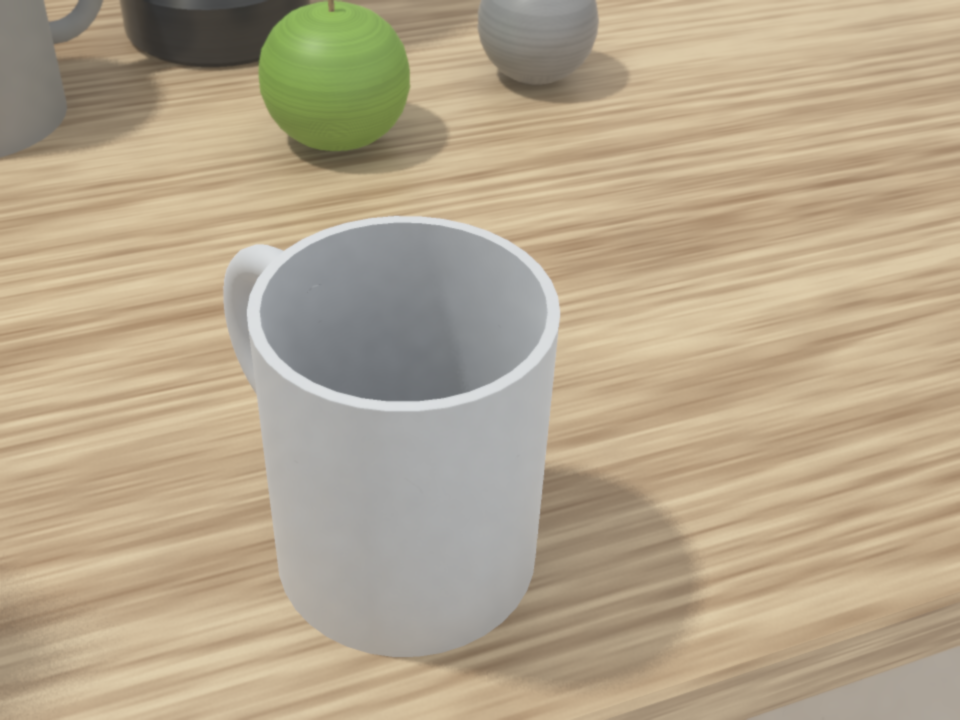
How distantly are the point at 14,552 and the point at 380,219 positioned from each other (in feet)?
0.475

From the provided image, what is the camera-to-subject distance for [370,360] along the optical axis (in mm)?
337

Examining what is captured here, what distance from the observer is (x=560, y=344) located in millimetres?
414

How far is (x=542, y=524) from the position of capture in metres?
0.351

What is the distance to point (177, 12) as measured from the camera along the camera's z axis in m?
0.539

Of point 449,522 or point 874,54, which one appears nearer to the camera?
point 449,522

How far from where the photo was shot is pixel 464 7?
62.1cm

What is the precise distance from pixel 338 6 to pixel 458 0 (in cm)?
16.1

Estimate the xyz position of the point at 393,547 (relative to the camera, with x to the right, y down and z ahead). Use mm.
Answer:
(-21, 46, 284)

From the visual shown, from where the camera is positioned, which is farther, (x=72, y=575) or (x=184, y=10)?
(x=184, y=10)

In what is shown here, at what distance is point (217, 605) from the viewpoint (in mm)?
325

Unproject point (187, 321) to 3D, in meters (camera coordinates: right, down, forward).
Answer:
(-0.105, -0.014, 0.417)

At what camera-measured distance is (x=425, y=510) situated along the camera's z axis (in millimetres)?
276

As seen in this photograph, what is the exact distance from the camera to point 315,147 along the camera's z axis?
1.625 ft

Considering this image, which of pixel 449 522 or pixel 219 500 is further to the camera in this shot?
pixel 219 500

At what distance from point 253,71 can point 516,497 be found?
13.37 inches

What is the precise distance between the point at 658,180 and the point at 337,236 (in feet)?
0.753
